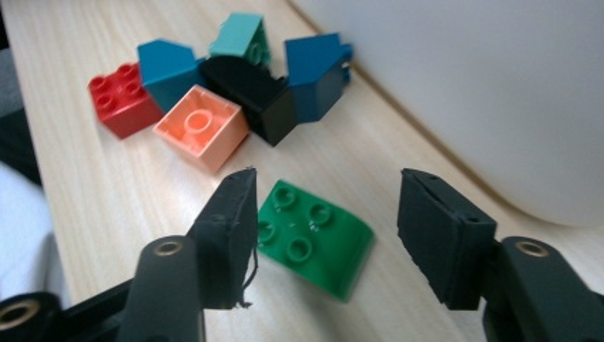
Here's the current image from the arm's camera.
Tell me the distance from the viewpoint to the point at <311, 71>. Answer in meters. 0.147 m
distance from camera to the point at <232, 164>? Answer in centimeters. 16.3 cm
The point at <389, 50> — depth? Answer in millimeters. 140 mm
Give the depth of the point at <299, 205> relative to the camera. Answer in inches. 5.4 in
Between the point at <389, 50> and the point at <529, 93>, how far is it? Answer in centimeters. 6.3 cm
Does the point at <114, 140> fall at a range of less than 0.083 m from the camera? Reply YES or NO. NO
